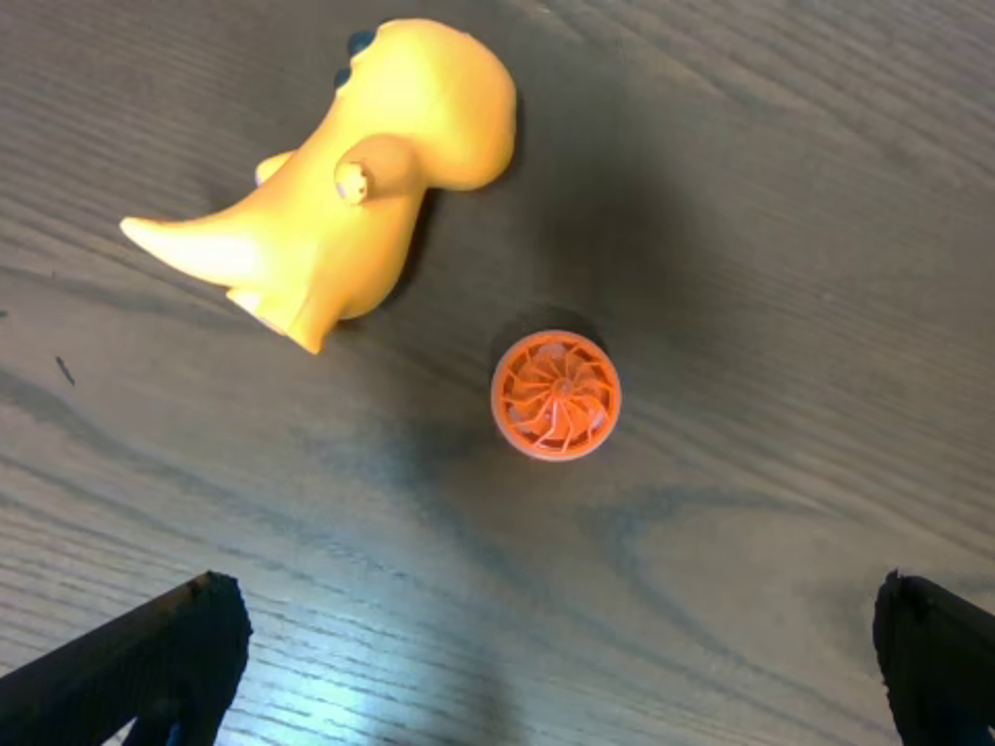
1. Is the end effector's horizontal position to the right of the orange toy located at column 303, row 247?
yes
2. When the orange toy located at column 303, row 247 is moved to the orange disc located at column 556, row 392, does it go right or left in the photo?
right
3. On screen, relative to the orange disc located at column 556, row 392, is the orange toy located at column 303, row 247 up or down?
up
4. Is it true that advancing the gripper 300 mm would make its fingertips undershoot the orange disc located at column 556, row 392?
no
